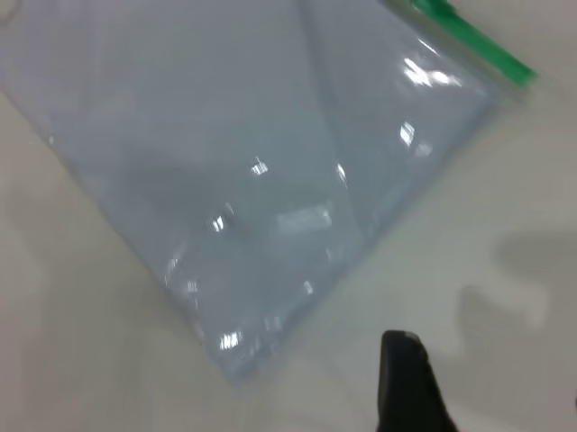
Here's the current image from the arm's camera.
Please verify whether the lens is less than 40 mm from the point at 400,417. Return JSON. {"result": false}
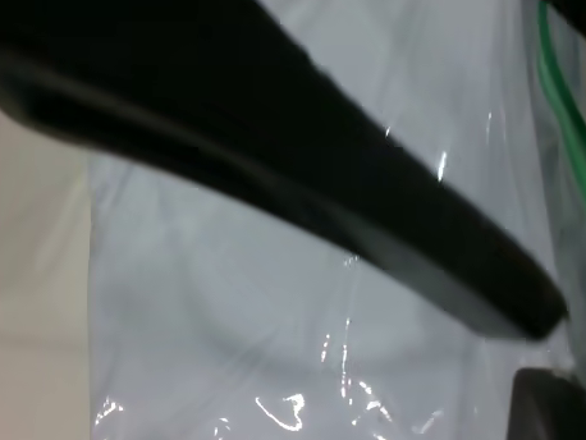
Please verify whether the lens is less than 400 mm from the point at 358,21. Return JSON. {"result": true}
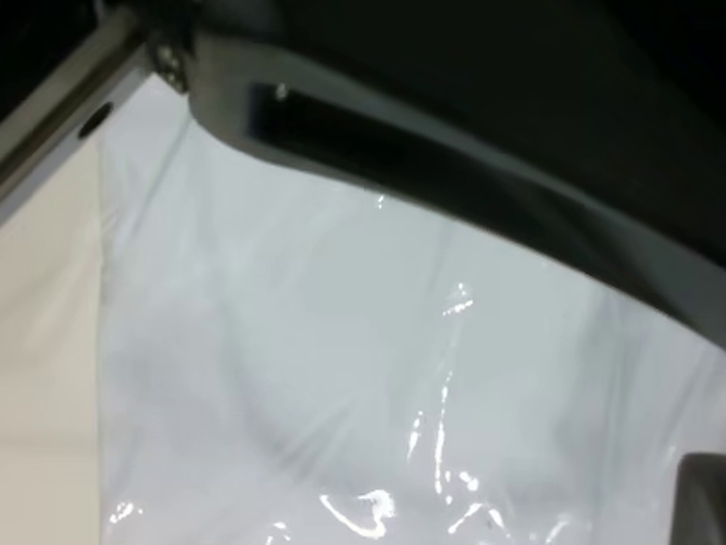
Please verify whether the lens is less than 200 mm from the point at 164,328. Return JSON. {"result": false}
